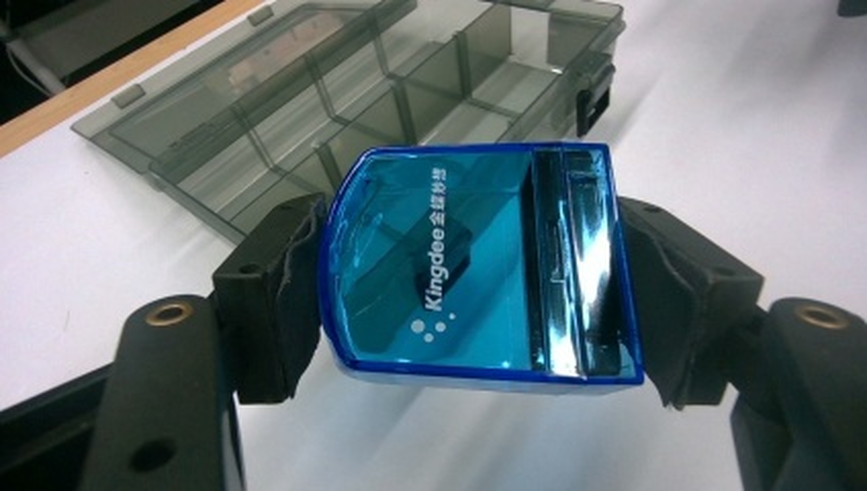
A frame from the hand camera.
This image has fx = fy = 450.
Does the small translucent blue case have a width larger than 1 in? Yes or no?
yes
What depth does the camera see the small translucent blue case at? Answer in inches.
~3 in
